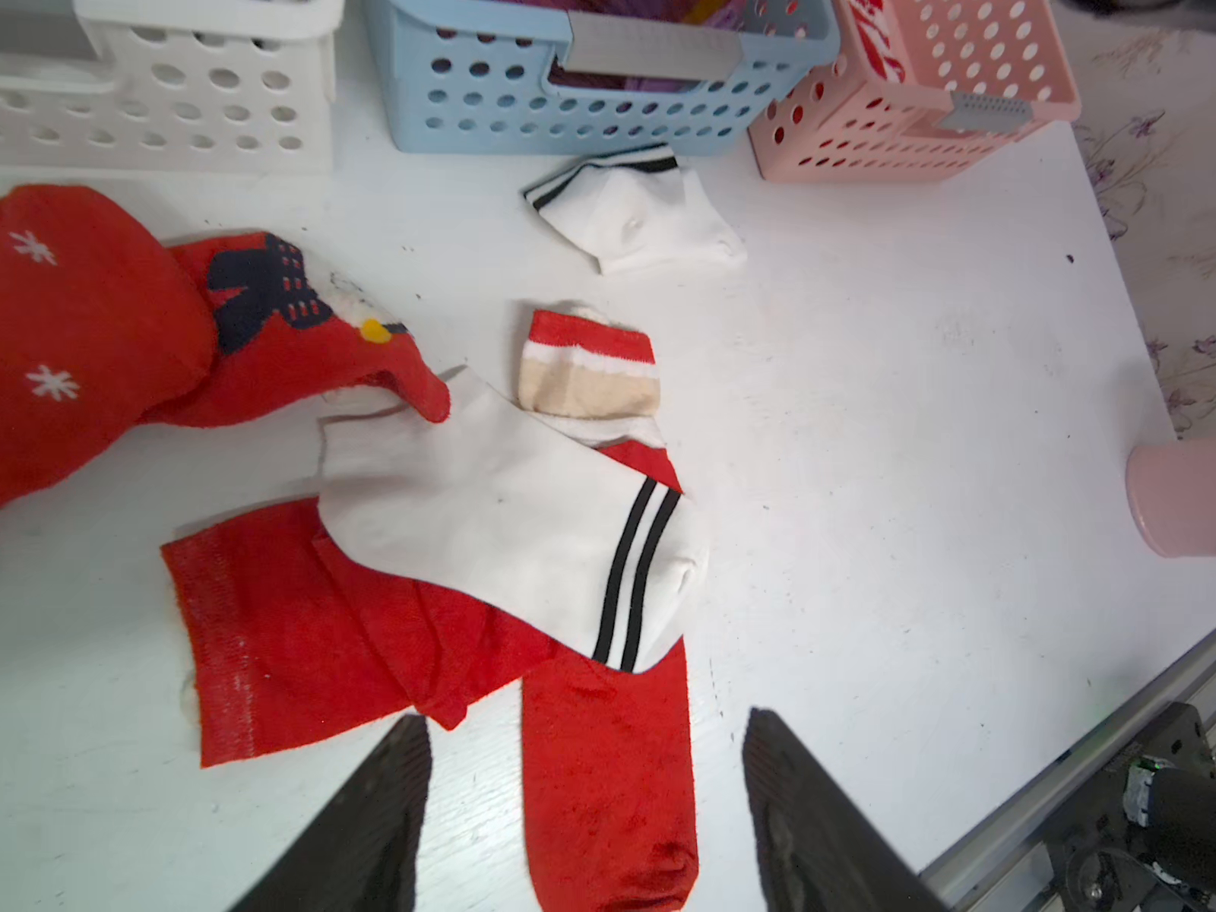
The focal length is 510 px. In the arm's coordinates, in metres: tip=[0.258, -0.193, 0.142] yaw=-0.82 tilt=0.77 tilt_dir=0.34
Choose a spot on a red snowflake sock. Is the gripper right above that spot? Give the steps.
Red snowflake sock: pixel (5, 364)
Going straight down, the gripper lands at: (481, 651)
Gap right in the picture ≈ -0.149 m
Gap up in the picture ≈ 0.088 m
Picture right, in the arm's axes = (cos(yaw), sin(yaw)) = (cos(-0.82), sin(-0.82)) = (0.682, -0.731)
Picture up, in the arm's axes = (-sin(yaw), cos(yaw)) = (0.731, 0.682)
Move = gap right × picture right + gap up × picture up = -0.149 × (0.682, -0.731) + 0.088 × (0.731, 0.682) = (-0.037, 0.169) m
Target = tip + move = (0.258, -0.193) + (-0.037, 0.169) = (0.221, -0.024) m
Length of the move = √((-0.037)² + 0.169²) = 0.173 m
Lined up (within 0.02 m)? 0.173 ≥ 0.02, so no
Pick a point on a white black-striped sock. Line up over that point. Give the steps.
White black-striped sock: pixel (502, 520)
Going straight down, the gripper lands at: (481, 651)
Gap right in the picture ≈ 0.006 m
Gap up in the picture ≈ 0.049 m
Picture right, in the arm's axes = (cos(yaw), sin(yaw)) = (cos(-0.82), sin(-0.82)) = (0.682, -0.731)
Picture up, in the arm's axes = (-sin(yaw), cos(yaw)) = (0.731, 0.682)
Move = gap right × picture right + gap up × picture up = 0.006 × (0.682, -0.731) + 0.049 × (0.731, 0.682) = (0.040, 0.029) m
Target = tip + move = (0.258, -0.193) + (0.040, 0.029) = (0.298, -0.164) m
Length of the move = √(0.040² + 0.029²) = 0.049 m
Already lined up (within 0.02 m)? 0.049 ≥ 0.02, so no
